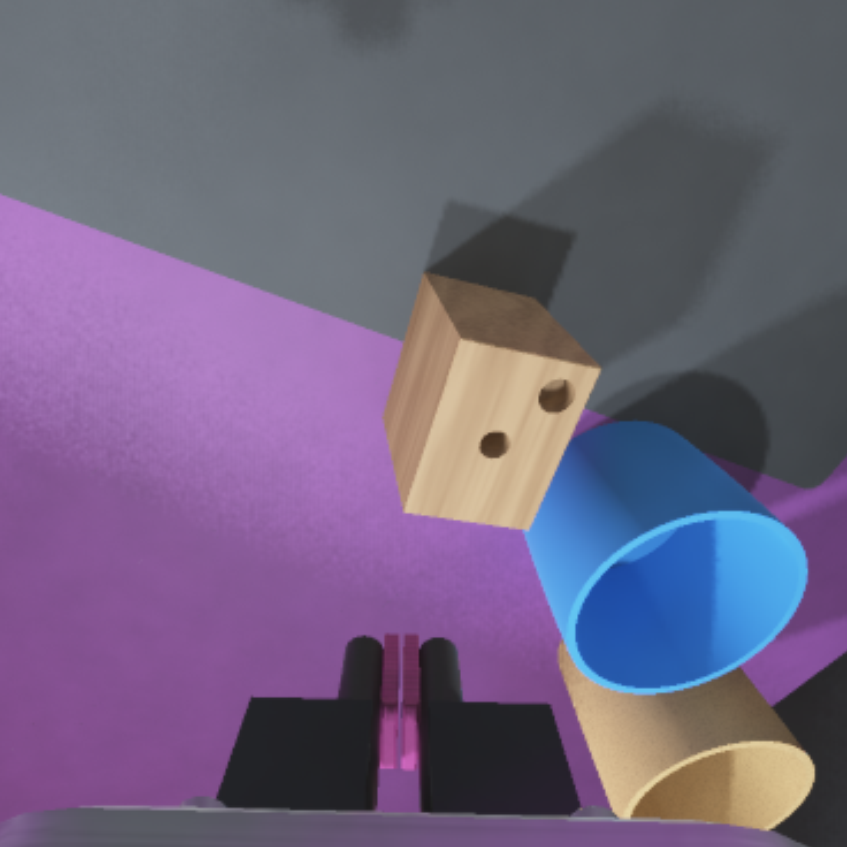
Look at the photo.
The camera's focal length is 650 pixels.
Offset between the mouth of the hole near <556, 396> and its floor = 1.2 cm
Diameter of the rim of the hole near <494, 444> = 1.2 cm
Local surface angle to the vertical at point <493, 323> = 0 deg
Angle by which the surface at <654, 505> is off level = 89 deg
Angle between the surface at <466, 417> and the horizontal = 0 deg
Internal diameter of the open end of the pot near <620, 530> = 10.4 cm
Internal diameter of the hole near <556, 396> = 1.4 cm
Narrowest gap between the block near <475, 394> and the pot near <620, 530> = 3.5 cm
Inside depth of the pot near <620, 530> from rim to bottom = 8.3 cm
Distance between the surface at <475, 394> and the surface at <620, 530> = 9.7 cm
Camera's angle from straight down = 30 deg
